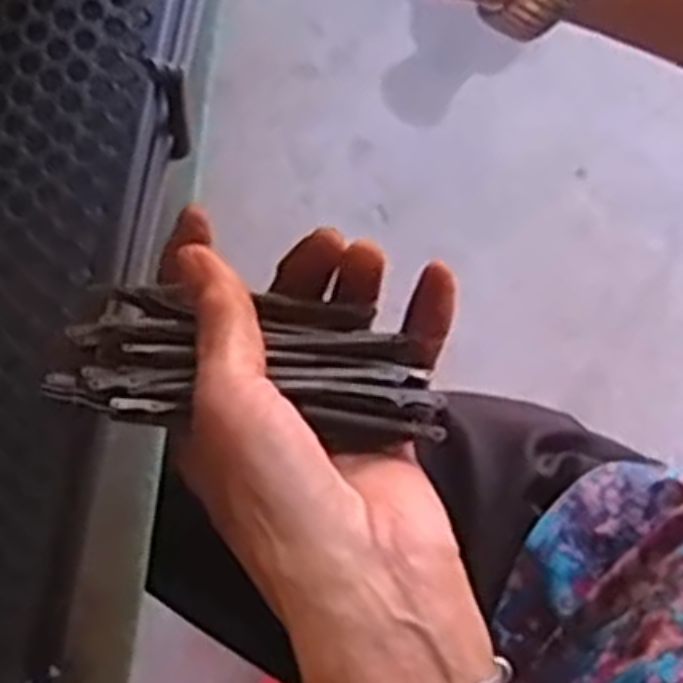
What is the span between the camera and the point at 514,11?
32.0cm

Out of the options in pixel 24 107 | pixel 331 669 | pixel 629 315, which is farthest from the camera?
pixel 629 315

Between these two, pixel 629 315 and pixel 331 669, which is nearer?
pixel 331 669

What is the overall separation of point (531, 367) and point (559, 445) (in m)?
0.627

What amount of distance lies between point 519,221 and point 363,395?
819 mm

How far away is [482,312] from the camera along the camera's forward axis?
3.739 feet

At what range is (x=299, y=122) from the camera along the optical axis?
43.50 inches

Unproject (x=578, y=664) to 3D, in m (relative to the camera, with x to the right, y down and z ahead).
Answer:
(0.098, 0.135, 0.466)

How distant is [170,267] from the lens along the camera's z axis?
36.3cm

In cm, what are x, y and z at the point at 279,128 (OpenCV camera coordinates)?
(-6.4, -21.4, 110.3)

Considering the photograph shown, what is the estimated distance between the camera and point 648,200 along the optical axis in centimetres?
116.5

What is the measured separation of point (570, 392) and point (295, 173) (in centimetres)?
35.6

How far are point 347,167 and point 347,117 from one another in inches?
1.94

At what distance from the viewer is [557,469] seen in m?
0.507

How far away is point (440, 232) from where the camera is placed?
44.54 inches

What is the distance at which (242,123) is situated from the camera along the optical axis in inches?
43.05

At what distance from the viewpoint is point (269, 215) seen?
1.102 metres

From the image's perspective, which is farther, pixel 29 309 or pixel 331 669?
pixel 29 309

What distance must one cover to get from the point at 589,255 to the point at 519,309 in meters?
0.088

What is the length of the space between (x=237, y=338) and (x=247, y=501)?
53mm

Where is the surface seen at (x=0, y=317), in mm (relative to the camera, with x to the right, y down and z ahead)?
(-116, -8, 363)

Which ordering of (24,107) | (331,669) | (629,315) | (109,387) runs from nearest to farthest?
(331,669) < (109,387) < (24,107) < (629,315)
